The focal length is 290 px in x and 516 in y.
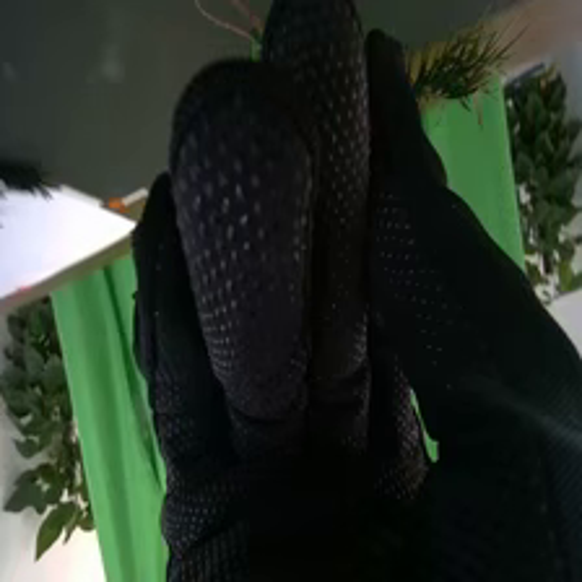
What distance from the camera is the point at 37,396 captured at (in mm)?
2404

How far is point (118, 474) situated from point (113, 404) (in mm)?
176

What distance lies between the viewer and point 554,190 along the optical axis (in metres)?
2.151

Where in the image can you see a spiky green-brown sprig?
[458, 63]

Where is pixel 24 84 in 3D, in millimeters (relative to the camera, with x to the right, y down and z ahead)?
(-132, -56, 143)

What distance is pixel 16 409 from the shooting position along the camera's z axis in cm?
236.8

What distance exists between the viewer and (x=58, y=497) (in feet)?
8.303

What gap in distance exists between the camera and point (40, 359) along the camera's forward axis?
2.389 meters

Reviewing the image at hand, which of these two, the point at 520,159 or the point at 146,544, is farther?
the point at 520,159

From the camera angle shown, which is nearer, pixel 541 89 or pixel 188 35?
pixel 188 35

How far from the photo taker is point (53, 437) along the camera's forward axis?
2.484 m

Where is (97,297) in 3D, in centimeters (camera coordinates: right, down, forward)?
(-86.7, 2.1, 128.5)

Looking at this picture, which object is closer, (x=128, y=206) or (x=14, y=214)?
(x=14, y=214)

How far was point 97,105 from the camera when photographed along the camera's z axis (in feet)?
0.559

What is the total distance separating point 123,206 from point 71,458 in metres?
3.066

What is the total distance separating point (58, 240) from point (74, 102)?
6.46 inches

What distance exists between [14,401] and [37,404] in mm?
154

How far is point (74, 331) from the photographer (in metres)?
1.273
